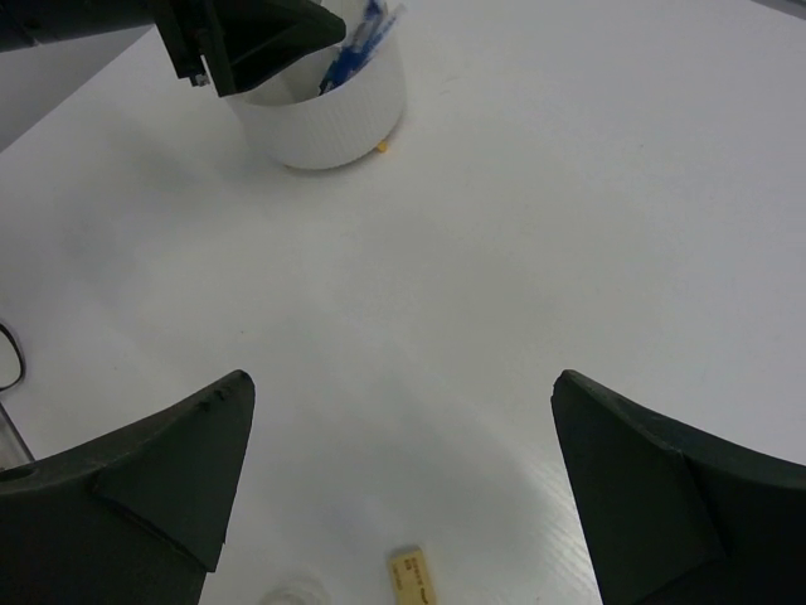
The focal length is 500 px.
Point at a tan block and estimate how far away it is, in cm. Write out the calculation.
Location: (409, 581)
Edge pixels: (392, 582), (430, 573)
Apparent size = sqrt((430 - 392)^2 + (582 - 573)^2) = 39 px
Physical size: about 2.4 cm
Distance from the camera = focal length * physical size / apparent size = 500 * 2.4 / 39 = 30.8 cm
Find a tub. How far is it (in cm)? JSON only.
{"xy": [321, 120], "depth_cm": 37.1}
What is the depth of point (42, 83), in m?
0.60
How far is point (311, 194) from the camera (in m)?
0.44
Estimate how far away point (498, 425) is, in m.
0.34
